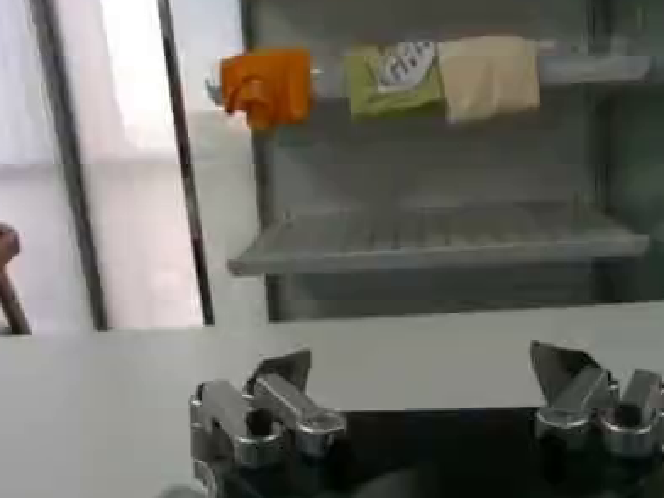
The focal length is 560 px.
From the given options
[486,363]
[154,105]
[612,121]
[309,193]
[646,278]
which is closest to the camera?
[486,363]

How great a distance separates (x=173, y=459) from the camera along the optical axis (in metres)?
0.431

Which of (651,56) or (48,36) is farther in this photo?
(48,36)

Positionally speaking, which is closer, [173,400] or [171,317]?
[173,400]

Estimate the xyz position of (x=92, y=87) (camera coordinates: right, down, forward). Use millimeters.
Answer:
(-736, -504, 1854)

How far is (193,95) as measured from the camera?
3.724ft

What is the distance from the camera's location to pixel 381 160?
1508 mm

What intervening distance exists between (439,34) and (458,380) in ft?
3.855

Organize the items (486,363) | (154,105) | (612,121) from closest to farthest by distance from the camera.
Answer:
(486,363) < (612,121) < (154,105)

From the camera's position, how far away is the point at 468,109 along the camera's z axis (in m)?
1.078

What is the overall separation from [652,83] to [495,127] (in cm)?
44.6

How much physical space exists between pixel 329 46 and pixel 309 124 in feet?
0.692

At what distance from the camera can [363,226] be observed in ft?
4.598

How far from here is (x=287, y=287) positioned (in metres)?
1.583

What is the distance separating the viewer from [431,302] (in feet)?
5.034

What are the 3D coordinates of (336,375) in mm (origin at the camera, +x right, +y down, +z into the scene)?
(6, 118, 532)

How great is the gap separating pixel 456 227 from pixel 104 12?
4.200 ft

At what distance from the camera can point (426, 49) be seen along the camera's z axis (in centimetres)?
109.1

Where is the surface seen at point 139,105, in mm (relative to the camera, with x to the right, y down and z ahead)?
(-590, -447, 1838)

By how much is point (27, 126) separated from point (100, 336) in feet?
4.895

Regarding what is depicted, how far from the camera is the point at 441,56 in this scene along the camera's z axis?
108.4 cm

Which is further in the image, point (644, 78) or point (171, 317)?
point (171, 317)

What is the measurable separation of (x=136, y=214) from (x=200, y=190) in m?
0.859
